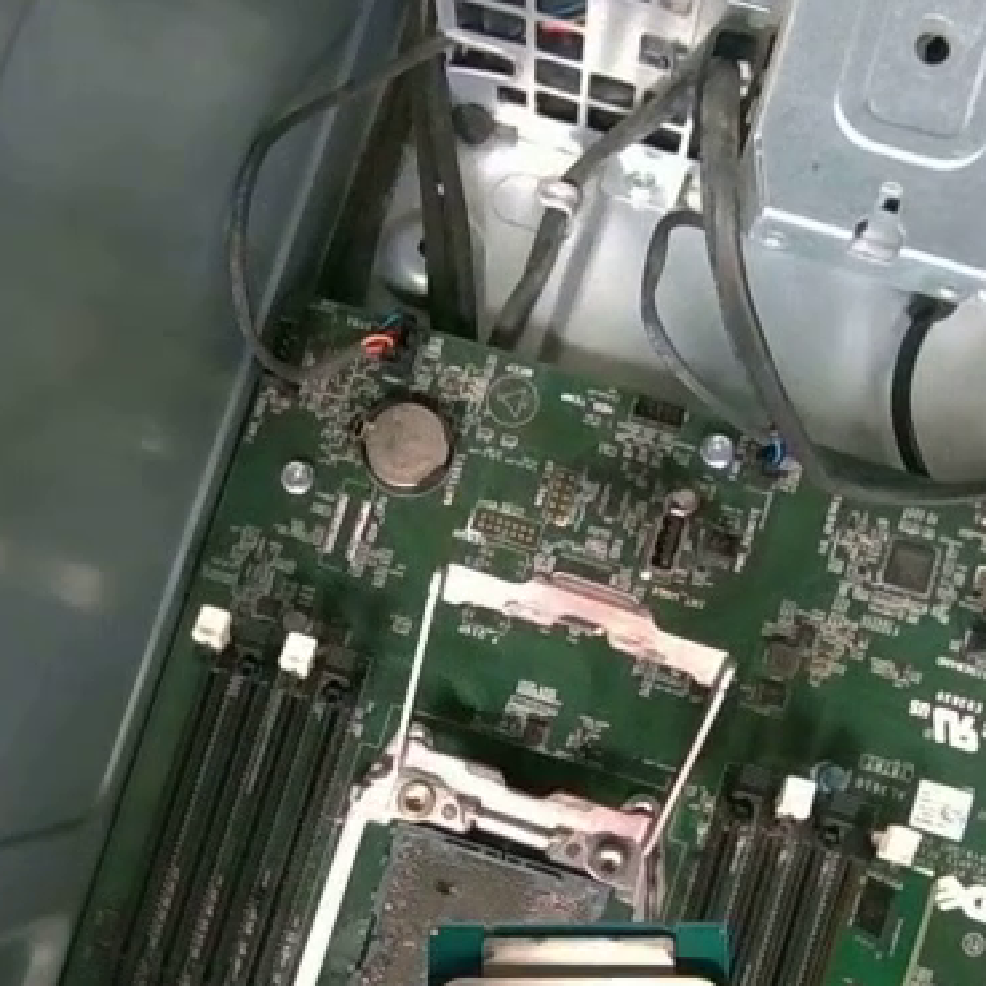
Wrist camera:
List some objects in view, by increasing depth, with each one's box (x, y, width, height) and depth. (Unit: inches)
1. black cable: [639, 208, 120, 222], 8.1 in
2. black cable: [227, 37, 227, 348], 8.5 in
3. black memory slot: [684, 799, 56, 123], 9.6 in
4. black cable: [890, 294, 64, 184], 10.2 in
5. black cable: [489, 37, 222, 310], 10.7 in

